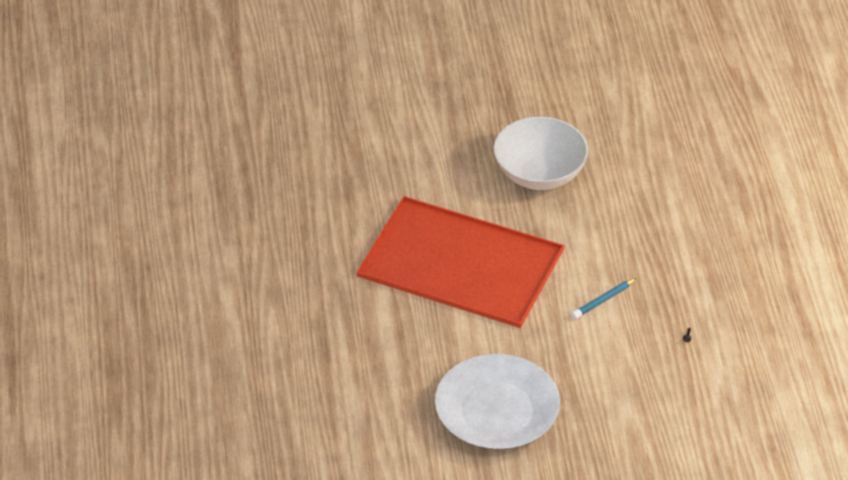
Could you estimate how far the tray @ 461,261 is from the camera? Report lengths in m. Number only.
4.61
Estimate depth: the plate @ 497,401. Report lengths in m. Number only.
4.39
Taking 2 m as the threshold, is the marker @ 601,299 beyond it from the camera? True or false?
True
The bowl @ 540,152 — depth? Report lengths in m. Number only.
4.79
